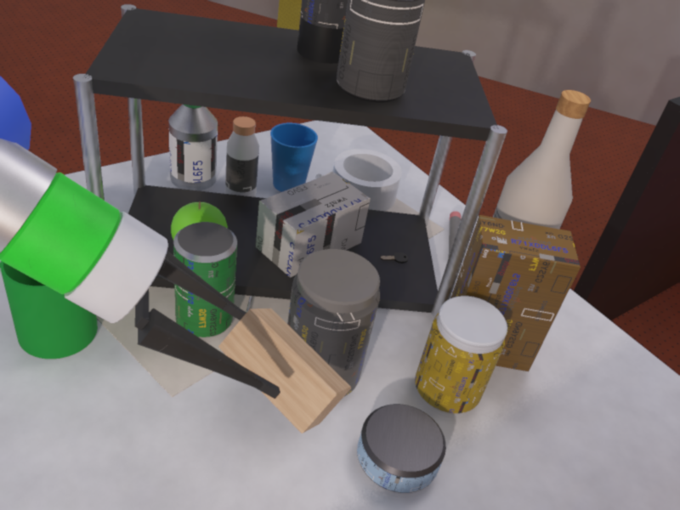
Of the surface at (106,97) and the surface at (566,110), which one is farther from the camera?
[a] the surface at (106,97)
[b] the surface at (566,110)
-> a
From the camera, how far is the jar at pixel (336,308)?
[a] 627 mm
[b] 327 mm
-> a
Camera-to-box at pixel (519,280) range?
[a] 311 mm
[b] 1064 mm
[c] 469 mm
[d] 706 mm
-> d
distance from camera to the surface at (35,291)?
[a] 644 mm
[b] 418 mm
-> a
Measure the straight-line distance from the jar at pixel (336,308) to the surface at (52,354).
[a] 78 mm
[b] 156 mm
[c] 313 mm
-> c
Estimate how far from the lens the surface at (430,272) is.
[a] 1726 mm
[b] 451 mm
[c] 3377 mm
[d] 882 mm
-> d
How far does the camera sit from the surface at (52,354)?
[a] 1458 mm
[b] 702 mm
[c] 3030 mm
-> b
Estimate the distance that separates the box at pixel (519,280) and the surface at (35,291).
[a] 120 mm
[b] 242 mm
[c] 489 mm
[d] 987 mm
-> c
